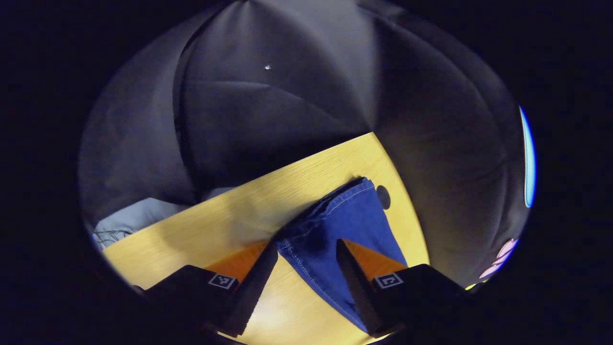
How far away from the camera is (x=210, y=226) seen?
11.9cm

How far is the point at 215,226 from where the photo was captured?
12.1 centimetres

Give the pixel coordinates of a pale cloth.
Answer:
(139, 215)

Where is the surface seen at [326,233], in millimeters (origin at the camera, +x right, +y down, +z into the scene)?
(24, 75, 163)

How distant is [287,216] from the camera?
0.162m

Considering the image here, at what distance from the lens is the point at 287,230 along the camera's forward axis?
0.491ft

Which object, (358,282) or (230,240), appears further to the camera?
(230,240)

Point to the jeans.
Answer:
[335,225]

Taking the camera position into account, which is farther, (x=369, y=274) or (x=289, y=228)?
(x=289, y=228)

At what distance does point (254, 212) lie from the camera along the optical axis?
0.480 feet

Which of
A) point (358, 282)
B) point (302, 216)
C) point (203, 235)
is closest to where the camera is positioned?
point (358, 282)

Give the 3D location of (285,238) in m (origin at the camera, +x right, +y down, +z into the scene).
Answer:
(-0.021, 0.073, 0.143)

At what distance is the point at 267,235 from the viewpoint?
0.142m

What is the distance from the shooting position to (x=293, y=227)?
0.499ft

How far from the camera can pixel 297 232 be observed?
15.0 centimetres

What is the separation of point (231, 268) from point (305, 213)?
0.109 meters

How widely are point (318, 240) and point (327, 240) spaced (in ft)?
0.040

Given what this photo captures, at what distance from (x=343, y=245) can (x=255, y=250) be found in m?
0.078

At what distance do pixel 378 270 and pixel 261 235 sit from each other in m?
0.114
